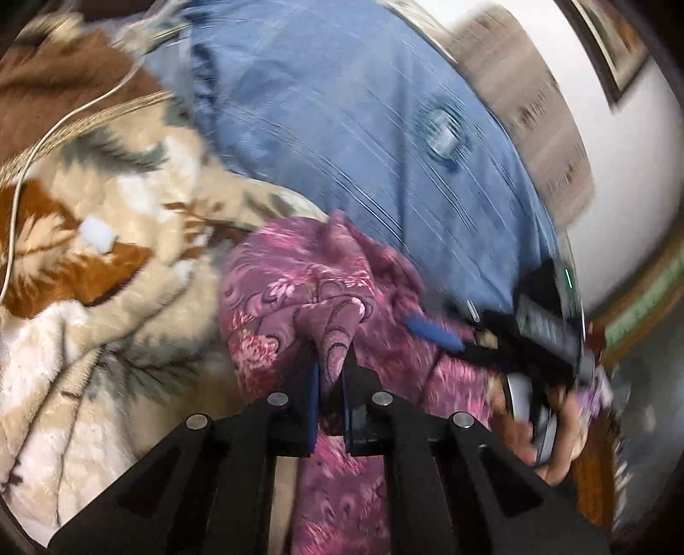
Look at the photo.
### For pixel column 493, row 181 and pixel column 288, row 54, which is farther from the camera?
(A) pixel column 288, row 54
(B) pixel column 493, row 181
B

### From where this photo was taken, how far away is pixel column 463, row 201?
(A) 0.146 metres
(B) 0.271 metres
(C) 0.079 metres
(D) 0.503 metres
D

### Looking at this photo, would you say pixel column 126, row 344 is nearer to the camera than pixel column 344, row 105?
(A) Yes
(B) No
A

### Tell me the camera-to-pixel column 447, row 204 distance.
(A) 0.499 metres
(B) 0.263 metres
A

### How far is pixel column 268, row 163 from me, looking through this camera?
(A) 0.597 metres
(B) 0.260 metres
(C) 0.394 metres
C

